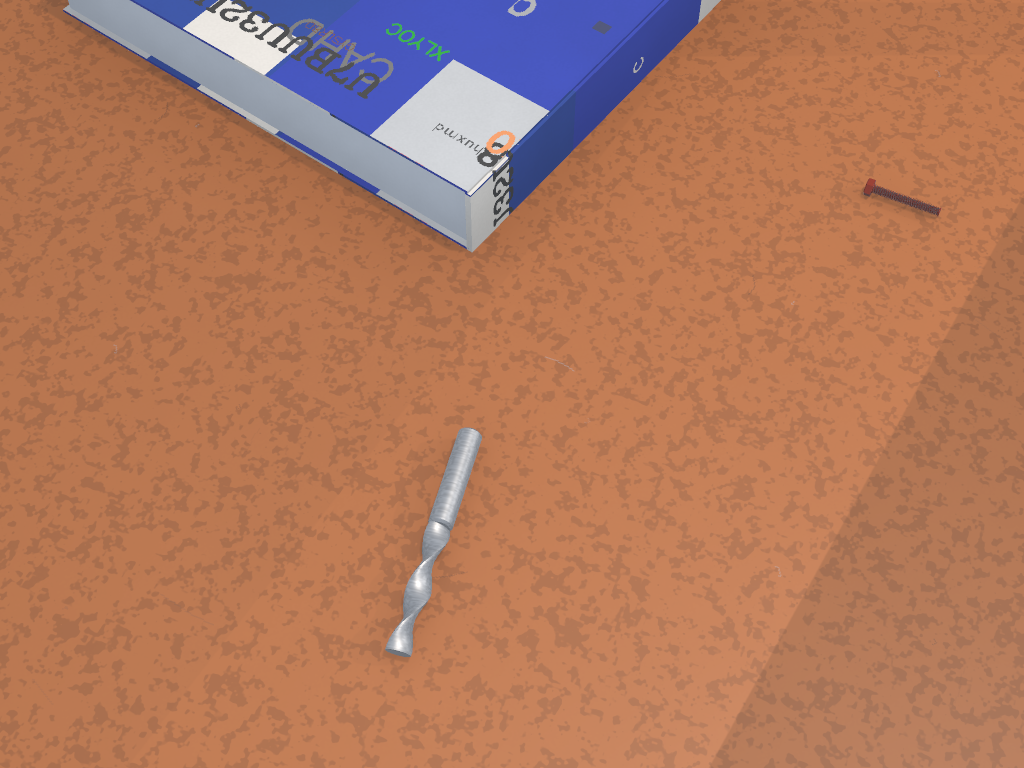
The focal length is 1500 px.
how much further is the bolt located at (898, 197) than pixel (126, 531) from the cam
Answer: about 6.0 centimeters
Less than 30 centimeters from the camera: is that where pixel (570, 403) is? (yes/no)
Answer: no
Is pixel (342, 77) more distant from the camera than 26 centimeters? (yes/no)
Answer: yes
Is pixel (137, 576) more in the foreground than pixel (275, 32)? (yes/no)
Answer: yes
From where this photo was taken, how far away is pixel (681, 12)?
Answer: about 47.1 centimeters
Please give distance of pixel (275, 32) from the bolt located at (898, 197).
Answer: about 19.1 centimeters
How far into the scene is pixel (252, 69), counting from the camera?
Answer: about 44.0 centimeters
